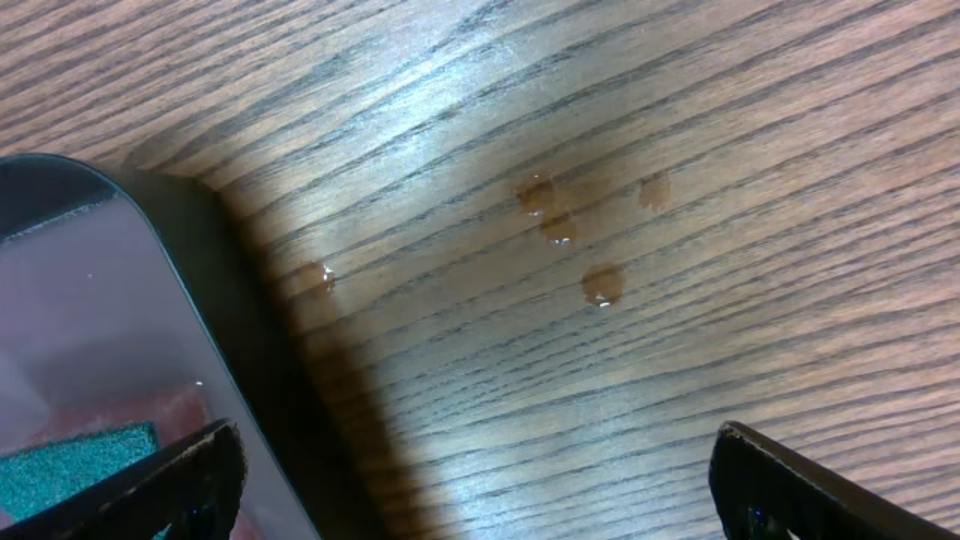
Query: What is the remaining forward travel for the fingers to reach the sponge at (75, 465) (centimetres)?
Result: 2.6 cm
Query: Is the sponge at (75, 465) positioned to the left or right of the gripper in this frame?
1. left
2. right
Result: 1.
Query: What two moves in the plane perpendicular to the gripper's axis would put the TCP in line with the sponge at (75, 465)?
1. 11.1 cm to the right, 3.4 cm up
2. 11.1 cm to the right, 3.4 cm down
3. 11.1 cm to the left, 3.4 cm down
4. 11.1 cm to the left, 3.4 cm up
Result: 3.
